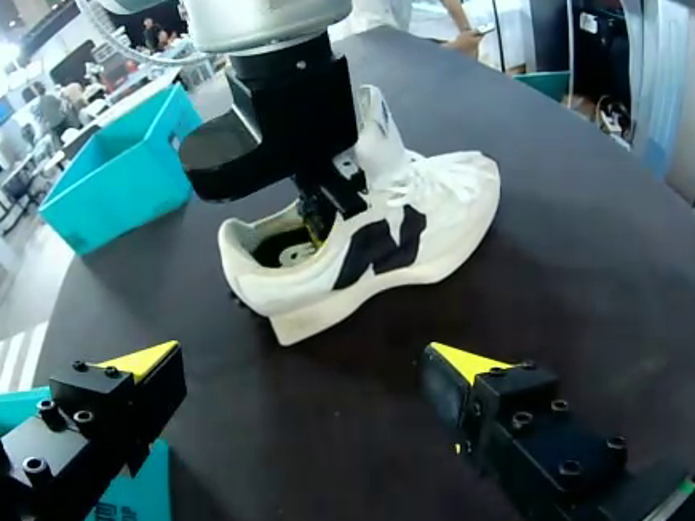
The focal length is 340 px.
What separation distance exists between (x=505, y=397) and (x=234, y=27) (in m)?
0.174

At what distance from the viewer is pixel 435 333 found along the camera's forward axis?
0.935ft

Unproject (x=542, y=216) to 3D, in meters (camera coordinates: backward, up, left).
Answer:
(-0.323, 0.041, -0.214)

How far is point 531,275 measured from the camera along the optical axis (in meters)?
0.288

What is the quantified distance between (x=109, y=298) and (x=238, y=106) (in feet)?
1.376

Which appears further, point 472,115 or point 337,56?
point 472,115

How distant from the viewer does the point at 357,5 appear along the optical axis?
96.1cm

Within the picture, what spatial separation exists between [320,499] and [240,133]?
0.270m

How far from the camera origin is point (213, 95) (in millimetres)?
953

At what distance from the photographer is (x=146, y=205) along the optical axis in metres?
0.515

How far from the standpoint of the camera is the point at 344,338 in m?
0.306

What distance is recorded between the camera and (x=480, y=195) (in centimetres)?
29.3

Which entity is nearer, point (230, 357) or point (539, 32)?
point (230, 357)

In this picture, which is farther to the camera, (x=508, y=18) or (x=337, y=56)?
(x=508, y=18)

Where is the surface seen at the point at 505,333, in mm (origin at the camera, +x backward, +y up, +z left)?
(-264, -65, -136)

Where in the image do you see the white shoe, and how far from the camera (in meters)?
[397, 230], 0.273 meters

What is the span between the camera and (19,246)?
2902 millimetres

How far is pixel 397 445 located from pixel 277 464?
9.8cm
